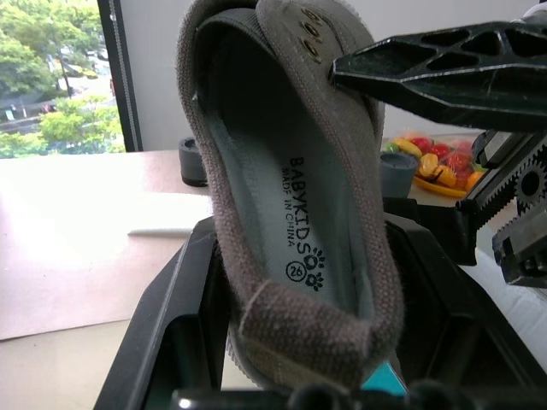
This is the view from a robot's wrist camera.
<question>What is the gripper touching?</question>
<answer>The gripper is touching a grey-brown fabric shoe.</answer>
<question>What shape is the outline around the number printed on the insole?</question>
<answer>The outline around the number is a circle.</answer>
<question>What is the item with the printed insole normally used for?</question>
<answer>It is a shoe, worn to cover and protect a foot.</answer>
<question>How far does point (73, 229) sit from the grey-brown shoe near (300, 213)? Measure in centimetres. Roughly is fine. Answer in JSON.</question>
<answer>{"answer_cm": 41}</answer>
